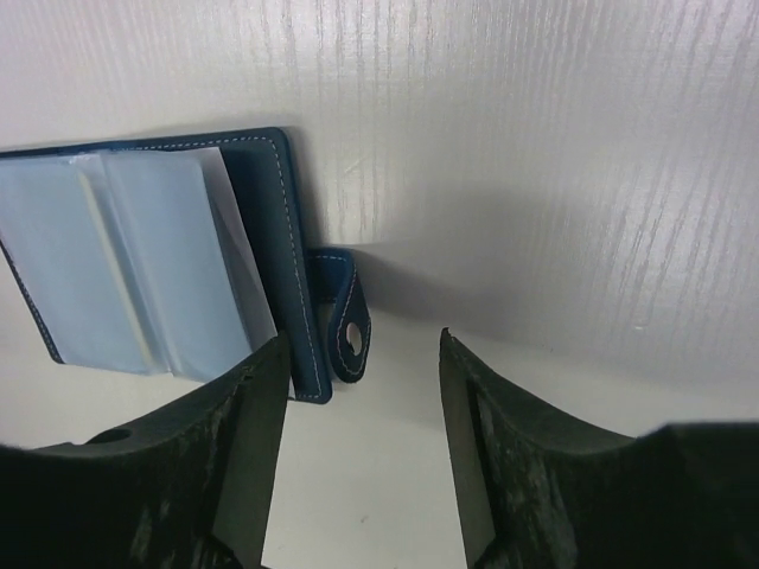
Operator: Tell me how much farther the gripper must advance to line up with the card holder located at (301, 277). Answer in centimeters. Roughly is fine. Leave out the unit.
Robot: 2
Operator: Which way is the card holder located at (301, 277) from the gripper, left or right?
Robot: left
